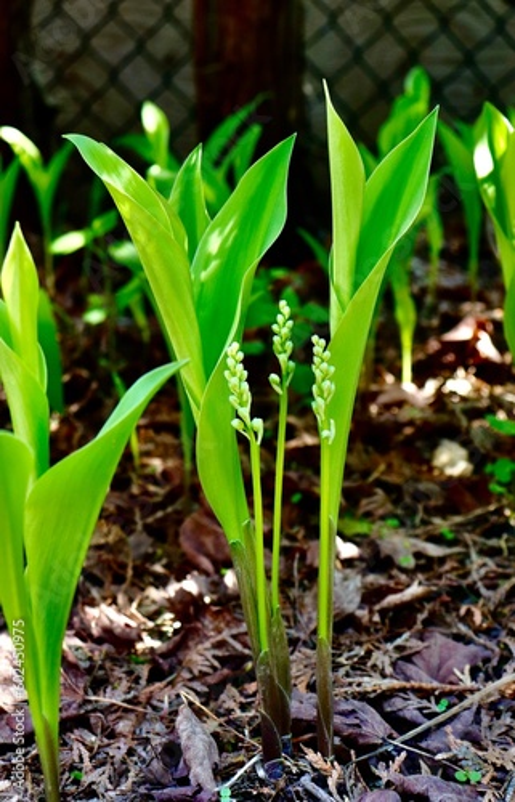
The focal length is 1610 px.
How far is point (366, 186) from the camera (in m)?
0.53
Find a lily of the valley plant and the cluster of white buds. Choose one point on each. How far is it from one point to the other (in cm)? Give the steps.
Lily of the valley plant: at (215, 323), depth ≈ 53.0 cm
Cluster of white buds: at (323, 387), depth ≈ 49.1 cm
Offset in the image plane ≈ 4.0 cm
Depth offset = 53.0 − 49.1 = 3.9 cm
Distance = √(offset in the image plane² + depth offset²) = √(4.0² + 3.9²) = 5.6 cm
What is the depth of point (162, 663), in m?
0.62
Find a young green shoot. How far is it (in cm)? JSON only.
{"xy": [281, 390], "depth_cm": 52.4}
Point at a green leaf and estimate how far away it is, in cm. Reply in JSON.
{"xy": [72, 526], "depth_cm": 48.4}
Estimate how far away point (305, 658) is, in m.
0.62
